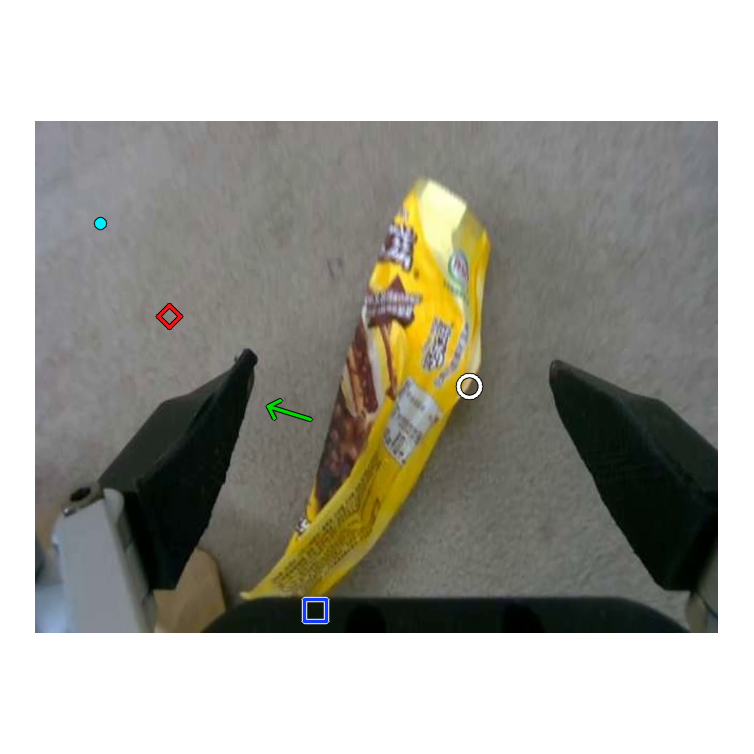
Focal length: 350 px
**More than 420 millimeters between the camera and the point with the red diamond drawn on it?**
No.

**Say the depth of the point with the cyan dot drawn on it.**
Estimated at 290 millimeters.

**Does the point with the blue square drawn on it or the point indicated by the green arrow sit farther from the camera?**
The point indicated by the green arrow is farther.

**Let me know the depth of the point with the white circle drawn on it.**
I'd say 198 millimeters.

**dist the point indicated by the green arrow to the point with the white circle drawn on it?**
About 124 millimeters apart.

